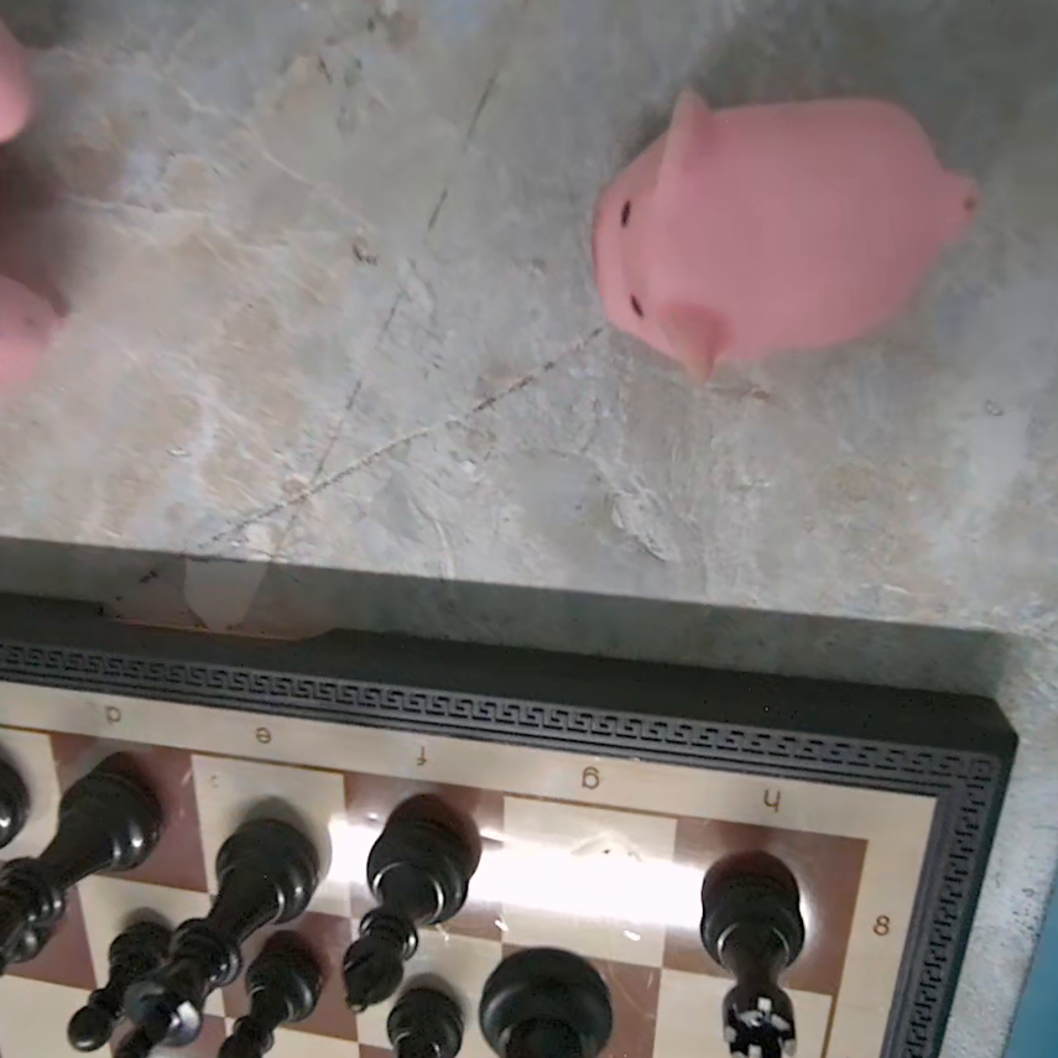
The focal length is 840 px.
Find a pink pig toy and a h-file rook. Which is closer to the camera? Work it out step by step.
Pink pig toy: at (765, 236), depth ≈ 10.5 cm
H-file rook: at (750, 917), depth ≈ 14.2 cm
Comparison: 10.5 < 14.2
Closer: pink pig toy
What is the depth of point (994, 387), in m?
0.129
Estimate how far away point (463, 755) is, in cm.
15.0
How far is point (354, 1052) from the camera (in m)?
0.180
